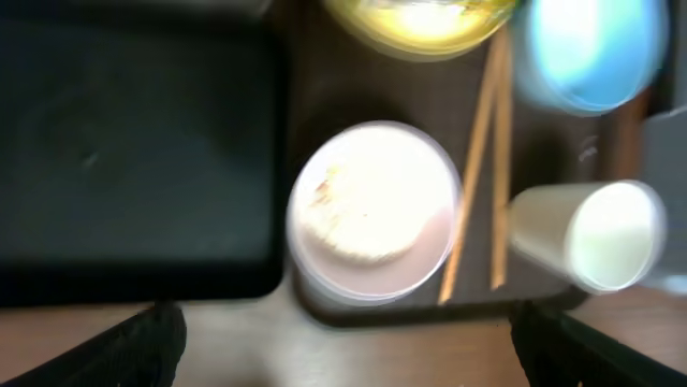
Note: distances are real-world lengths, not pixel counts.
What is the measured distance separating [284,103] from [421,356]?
0.245 m

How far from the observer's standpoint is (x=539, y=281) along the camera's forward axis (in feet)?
1.079

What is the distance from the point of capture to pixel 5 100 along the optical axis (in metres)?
0.223

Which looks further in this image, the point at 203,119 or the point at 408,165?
the point at 408,165

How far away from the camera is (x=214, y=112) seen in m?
0.252

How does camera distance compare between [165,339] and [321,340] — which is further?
[321,340]

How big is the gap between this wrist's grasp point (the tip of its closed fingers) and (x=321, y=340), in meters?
0.212

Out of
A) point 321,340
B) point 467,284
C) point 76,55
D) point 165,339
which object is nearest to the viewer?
point 165,339

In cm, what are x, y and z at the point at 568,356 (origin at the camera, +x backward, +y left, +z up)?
(-6.9, -4.5, -3.3)

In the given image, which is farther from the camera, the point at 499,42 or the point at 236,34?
the point at 499,42

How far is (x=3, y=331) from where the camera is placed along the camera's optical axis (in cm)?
23.5

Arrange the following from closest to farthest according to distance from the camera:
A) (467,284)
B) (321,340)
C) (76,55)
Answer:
(76,55) → (321,340) → (467,284)

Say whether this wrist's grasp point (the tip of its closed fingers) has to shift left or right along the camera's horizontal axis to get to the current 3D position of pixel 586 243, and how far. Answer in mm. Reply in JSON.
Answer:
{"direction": "right", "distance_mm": 162}

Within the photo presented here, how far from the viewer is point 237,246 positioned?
263 mm

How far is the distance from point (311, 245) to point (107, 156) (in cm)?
15.5

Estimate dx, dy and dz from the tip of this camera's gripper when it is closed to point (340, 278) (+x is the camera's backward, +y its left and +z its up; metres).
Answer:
(-0.159, 0.003, -0.028)

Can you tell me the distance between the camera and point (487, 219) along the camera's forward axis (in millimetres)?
310

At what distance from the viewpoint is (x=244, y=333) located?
0.272 meters

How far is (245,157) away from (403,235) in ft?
0.452

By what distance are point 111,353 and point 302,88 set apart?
225 mm

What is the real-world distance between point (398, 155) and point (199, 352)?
21.7 cm

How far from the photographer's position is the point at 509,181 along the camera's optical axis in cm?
31.2

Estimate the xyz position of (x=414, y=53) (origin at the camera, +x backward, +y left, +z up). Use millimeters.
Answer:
(-282, -55, 114)

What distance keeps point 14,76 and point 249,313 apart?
0.733 feet

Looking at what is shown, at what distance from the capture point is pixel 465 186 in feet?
0.991

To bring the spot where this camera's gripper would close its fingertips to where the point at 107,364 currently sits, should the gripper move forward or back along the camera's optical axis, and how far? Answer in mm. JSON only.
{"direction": "back", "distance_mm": 26}

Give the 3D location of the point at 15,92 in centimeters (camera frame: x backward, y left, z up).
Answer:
(-22.4, 21.4, 6.6)
